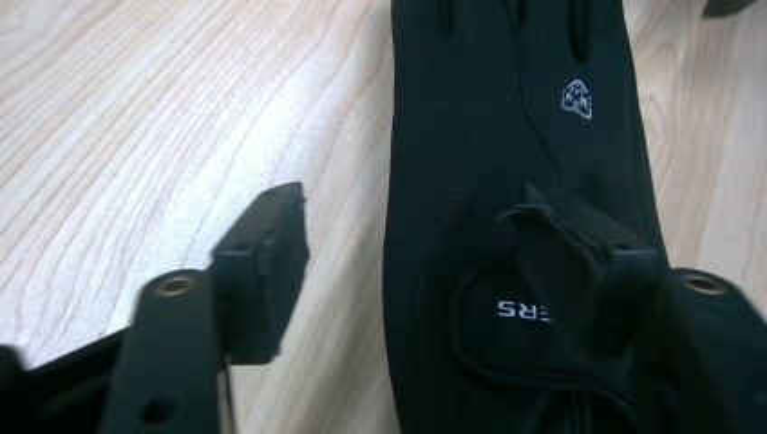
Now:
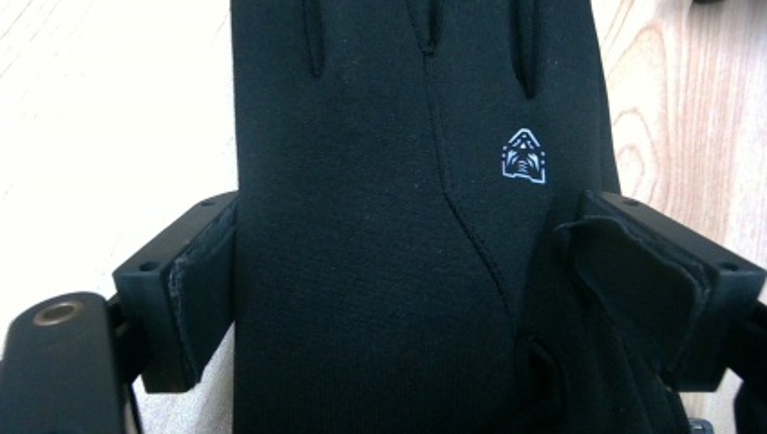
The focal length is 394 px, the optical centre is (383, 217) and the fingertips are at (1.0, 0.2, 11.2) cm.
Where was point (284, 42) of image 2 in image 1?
[426, 14]
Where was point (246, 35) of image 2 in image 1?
[402, 7]
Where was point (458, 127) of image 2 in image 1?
[534, 73]
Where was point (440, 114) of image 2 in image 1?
[523, 66]
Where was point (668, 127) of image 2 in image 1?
[675, 113]
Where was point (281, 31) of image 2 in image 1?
[424, 7]
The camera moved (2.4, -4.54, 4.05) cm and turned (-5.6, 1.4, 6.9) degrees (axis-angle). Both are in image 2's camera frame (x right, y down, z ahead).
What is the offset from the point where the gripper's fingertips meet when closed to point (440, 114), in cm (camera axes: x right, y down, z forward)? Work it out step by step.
In image 1: (523, 66)
Lens distortion: small
With the camera's turn undone = (523, 66) rotated by (5.6, -1.4, -6.9) degrees = (496, 5)
Disparity in y = 5 - 114 = -109 px
Pixels from centre = 5 - 217 = -212 px
Depth = (focal length * move down - pixels from centre * move ahead) / disparity = (394 * (-4.54) - (-212) * 4.05) / (-109) = (-1788.76 - (-858.6)) / (-109) = -930.16 / (-109) = 8.5 cm
Right of the camera = (x - centre x) * depth / focal length = (440 - 383) * 8.5 / 394 = 1.2 cm
Down from the camera = (y - centre y) * depth / focal length = (114 - 217) * 8.5 / 394 = -2.2 cm
Offset = (right, down, depth) - fingertips = (1.2, -2.2, 8.5) - (1.0, 0.2, 11.2) = (0.2, -2.4, -2.7) cm
Between the fingers? no
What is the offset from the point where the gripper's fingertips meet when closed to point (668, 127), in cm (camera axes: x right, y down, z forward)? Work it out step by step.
In image 1: (675, 113)
Lens distortion: small
With the camera's turn undone = (675, 113) rotated by (5.6, -1.4, -6.9) degrees = (653, 38)
Disparity in y = 38 - 127 = -89 px
Pixels from centre = 38 - 217 = -179 px
Depth = (focal length * move down - pixels from centre * move ahead) / disparity = (394 * (-4.54) - (-179) * 4.05) / (-89) = (-1788.76 - (-724.95)) / (-89) = -1063.81 / (-89) = 12.0 cm
Right of the camera = (x - centre x) * depth / focal length = (668 - 383) * 12.0 / 394 = 8.7 cm
Down from the camera = (y - centre y) * depth / focal length = (127 - 217) * 12.0 / 394 = -2.7 cm
Offset = (right, down, depth) - fingertips = (8.7, -2.7, 12.0) - (1.0, 0.2, 11.2) = (7.7, -2.9, 0.8) cm
Between the fingers? no
